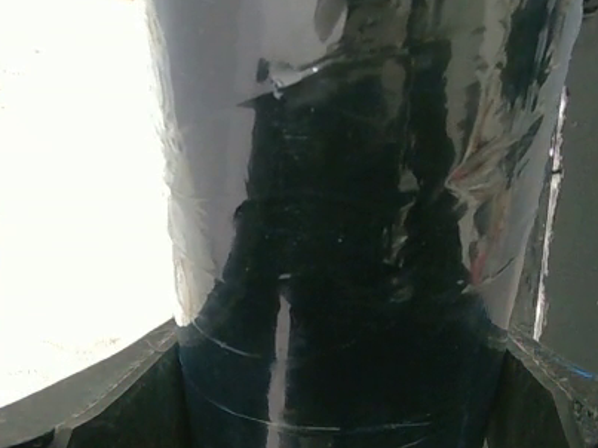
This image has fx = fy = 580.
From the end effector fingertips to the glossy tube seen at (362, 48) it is 9.2 centimetres.
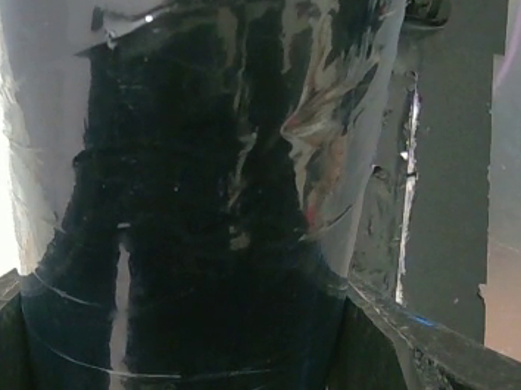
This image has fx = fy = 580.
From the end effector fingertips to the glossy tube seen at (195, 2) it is 9.2 centimetres.
